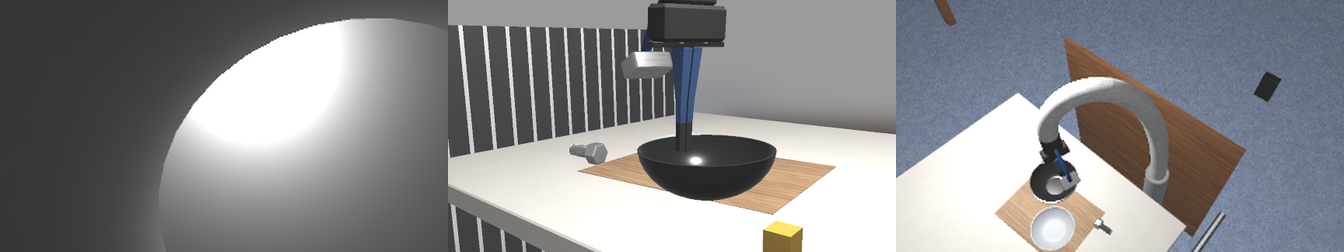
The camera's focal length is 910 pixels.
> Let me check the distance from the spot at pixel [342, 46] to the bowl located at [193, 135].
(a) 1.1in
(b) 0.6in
a
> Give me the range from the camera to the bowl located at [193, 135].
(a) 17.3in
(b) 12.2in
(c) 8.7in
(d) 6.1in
d
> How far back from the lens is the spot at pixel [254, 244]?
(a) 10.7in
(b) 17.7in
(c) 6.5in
c
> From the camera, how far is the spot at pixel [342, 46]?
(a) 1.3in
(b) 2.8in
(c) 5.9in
c
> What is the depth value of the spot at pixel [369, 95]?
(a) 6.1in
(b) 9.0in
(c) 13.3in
a
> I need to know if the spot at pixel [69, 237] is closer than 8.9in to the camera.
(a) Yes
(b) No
a
